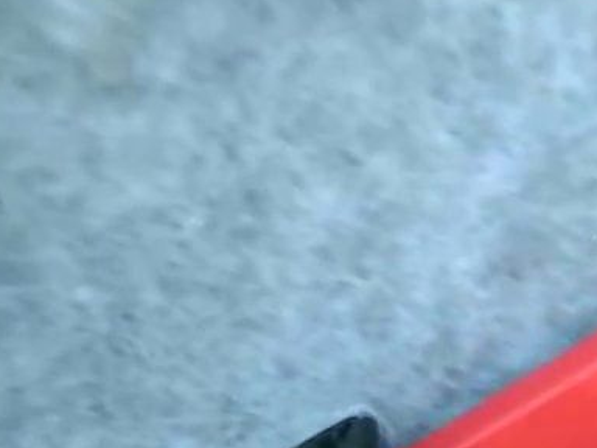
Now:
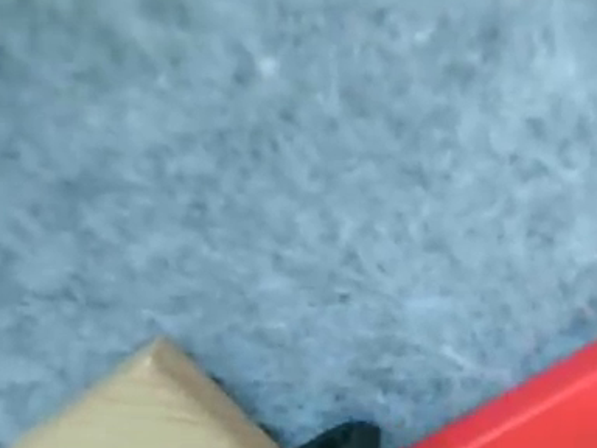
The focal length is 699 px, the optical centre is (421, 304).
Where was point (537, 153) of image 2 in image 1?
[336, 271]
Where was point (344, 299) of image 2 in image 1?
[242, 439]
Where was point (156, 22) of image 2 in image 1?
[2, 285]
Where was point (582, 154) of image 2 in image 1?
[373, 258]
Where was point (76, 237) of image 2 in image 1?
out of view
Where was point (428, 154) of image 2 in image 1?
[249, 304]
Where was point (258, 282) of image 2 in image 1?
out of view
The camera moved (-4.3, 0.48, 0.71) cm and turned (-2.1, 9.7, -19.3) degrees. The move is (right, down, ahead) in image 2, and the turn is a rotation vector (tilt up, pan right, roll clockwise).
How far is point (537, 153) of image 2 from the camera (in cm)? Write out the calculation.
Match in image 1: (336, 271)
Lens distortion: small
With the camera's turn undone = (336, 271) rotated by (2.1, -9.7, 19.3) degrees = (235, 197)
Shift in x = 235 - 537 = -302 px
Pixels from centre = 235 - 421 = -186 px
Depth = (focal length * move right - pixels from centre * move ahead) / shift = (699 * (-4.3) - (-186) * 0.71) / (-302) = (-3005.7 - (-132.06)) / (-302) = -2873.64 / (-302) = 9.5 cm
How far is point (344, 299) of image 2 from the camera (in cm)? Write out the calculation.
Match in image 1: (242, 439)
Lens distortion: small
With the camera's turn undone = (242, 439) rotated by (2.1, -9.7, 19.3) degrees = (79, 330)
Shift in x = 79 - 344 = -265 px
Pixels from centre = 79 - 421 = -342 px
Depth = (focal length * move right - pixels from centre * move ahead) / shift = (699 * (-4.3) - (-342) * 0.71) / (-265) = (-3005.7 - (-242.82)) / (-265) = -2762.88 / (-265) = 10.4 cm
